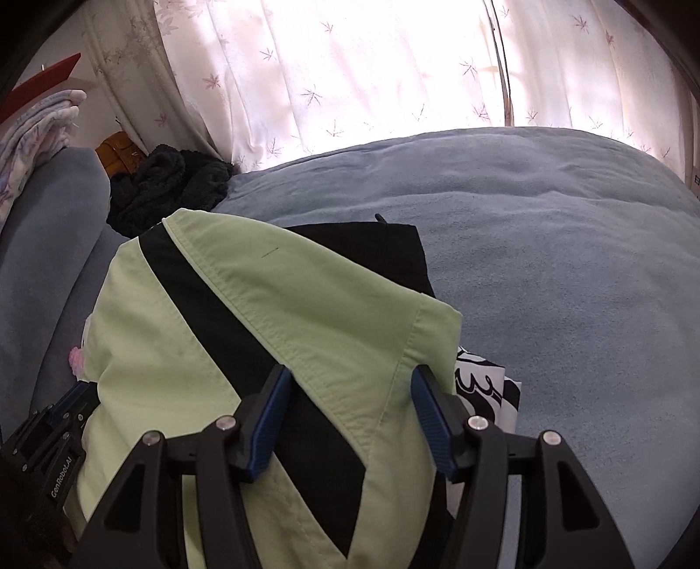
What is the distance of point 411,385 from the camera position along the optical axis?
0.352 ft

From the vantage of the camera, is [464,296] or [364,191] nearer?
[464,296]

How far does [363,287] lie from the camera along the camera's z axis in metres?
0.118

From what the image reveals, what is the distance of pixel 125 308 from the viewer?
0.128m

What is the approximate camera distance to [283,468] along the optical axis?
3.42 inches

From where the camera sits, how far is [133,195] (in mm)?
591

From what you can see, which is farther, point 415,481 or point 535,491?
point 415,481

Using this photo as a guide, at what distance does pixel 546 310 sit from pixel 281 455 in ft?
0.837

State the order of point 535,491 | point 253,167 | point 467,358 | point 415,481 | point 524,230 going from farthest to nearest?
point 253,167
point 524,230
point 467,358
point 415,481
point 535,491

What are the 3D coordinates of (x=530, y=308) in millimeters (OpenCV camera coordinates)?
(175, 6, 220)

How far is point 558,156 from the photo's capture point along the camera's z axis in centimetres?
38.6

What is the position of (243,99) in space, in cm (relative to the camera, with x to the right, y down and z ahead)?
(-34.8, -65.6, 63.8)

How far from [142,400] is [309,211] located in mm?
423

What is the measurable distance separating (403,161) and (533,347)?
1.552 ft

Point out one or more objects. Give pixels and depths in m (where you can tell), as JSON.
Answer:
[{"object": "black cloth", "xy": [371, 249]}, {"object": "black-and-white patterned cloth", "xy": [490, 384], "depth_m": 0.123}]

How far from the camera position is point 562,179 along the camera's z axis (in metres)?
0.337

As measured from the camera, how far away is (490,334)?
0.718 feet

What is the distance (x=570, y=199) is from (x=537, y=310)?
0.831 ft
